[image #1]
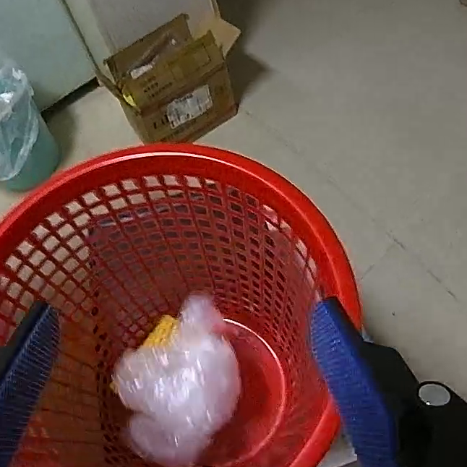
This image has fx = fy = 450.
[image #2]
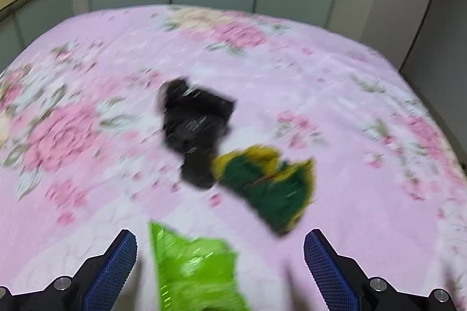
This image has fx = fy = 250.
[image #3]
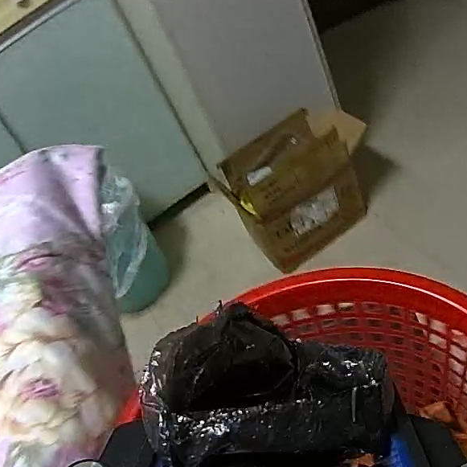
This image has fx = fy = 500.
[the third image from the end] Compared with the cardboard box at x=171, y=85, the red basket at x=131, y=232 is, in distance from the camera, closer.
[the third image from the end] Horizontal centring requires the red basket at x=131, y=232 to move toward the right.
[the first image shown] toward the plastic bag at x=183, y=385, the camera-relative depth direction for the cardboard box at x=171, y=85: closer
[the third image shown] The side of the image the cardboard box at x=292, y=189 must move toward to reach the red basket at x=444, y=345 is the right.
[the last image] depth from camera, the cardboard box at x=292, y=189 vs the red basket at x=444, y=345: farther
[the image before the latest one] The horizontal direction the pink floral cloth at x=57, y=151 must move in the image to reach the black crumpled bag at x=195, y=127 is right.
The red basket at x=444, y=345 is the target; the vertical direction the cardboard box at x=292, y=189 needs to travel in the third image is down.
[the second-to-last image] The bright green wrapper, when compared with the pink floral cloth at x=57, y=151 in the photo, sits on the right.
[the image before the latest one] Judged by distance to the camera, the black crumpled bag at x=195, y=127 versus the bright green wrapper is farther.
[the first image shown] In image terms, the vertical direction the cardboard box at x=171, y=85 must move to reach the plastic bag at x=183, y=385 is down.
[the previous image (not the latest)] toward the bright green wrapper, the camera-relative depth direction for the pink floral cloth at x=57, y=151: closer
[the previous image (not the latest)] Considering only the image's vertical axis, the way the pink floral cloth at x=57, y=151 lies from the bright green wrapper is up.
